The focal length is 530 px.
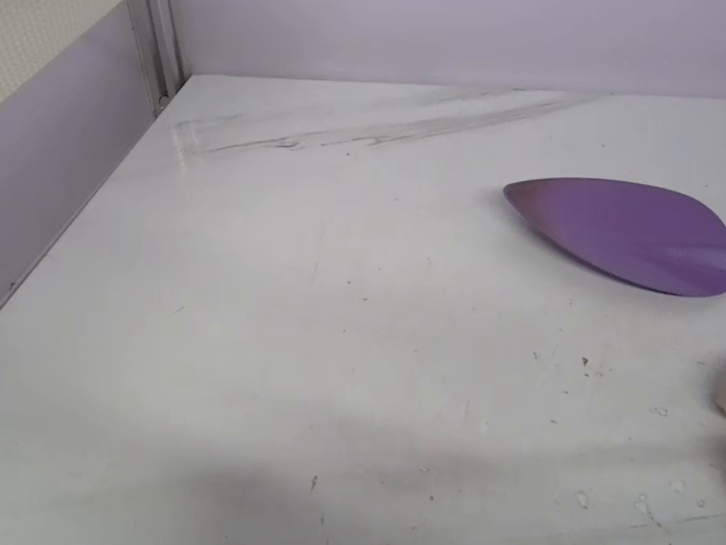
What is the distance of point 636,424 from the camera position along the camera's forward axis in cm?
24.2

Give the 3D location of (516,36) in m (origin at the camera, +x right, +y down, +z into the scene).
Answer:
(0.100, -0.155, 0.428)

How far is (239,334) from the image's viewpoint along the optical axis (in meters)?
0.266

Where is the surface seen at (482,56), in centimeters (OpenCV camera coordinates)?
(8.0, -14.9, 44.0)

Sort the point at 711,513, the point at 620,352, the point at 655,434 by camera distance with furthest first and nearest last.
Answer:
the point at 620,352
the point at 655,434
the point at 711,513

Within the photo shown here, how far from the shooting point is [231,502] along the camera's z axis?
20.7cm

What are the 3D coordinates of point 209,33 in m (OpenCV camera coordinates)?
(-0.138, -0.200, 0.460)

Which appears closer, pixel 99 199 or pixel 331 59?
pixel 99 199

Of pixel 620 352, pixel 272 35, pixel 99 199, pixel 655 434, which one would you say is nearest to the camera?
pixel 655 434

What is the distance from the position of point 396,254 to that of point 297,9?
241 mm

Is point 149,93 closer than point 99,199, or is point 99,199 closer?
point 99,199

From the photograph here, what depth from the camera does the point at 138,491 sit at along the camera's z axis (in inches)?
8.10

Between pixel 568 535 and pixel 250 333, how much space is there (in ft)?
0.492

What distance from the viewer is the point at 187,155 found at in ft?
1.243

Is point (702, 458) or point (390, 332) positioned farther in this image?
point (390, 332)

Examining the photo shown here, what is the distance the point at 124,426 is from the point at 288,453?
3.08 inches

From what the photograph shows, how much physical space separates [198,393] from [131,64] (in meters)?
0.317

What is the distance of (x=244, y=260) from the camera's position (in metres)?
0.303

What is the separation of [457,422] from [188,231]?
0.614 feet

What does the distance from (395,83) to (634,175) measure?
0.190 m

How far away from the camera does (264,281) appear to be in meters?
0.292

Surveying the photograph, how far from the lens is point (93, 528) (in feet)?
0.635

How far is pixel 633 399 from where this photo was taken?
0.249 m
